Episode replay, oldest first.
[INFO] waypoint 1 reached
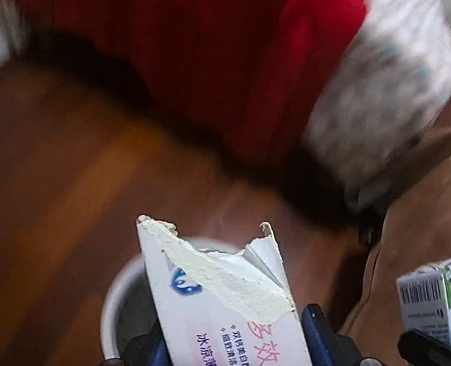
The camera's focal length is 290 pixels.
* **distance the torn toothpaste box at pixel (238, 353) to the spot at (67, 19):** 1.05m.
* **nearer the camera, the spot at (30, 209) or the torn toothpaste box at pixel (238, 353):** The torn toothpaste box at pixel (238, 353).
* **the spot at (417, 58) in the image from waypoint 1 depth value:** 0.39m.
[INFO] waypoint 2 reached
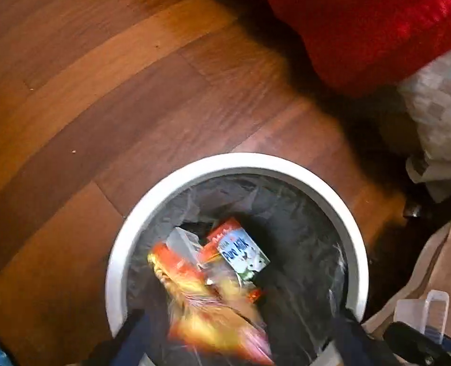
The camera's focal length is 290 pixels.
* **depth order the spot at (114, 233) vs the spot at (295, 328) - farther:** The spot at (114, 233).
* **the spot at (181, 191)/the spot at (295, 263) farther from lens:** The spot at (295, 263).
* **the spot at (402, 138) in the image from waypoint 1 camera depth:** 0.46m.
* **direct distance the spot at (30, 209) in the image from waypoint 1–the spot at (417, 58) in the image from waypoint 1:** 0.96m.
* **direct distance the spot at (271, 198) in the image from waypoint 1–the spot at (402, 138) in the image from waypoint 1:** 0.38m.
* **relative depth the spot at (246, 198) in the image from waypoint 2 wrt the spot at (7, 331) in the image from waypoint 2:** -0.05m.
